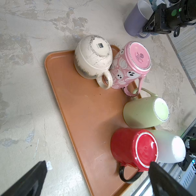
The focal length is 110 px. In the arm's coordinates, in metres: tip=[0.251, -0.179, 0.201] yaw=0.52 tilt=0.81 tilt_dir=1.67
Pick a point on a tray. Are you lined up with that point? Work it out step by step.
Tray: at (82, 110)
Going straight down, the gripper lands at: (65, 137)
Gap right in the image ≈ 0.042 m
Gap up in the image ≈ 0.063 m
Image right, in the arm's axes = (cos(yaw), sin(yaw)) = (cos(0.52), sin(0.52)) = (0.868, 0.497)
Image up, in the arm's axes = (-sin(yaw), cos(yaw)) = (-0.497, 0.868)
Move = gap right * image right + gap up * image up = 0.042 * (0.868, 0.497) + 0.063 * (-0.497, 0.868) = (0.005, 0.076) m
New position = tip + move = (0.251, -0.179) + (0.005, 0.076) = (0.256, -0.103) m
Distance to move = sqrt(0.005^2 + 0.076^2) = 0.076 m
Lined up (within 0.02 m)? 0.076 >= 0.02, so no
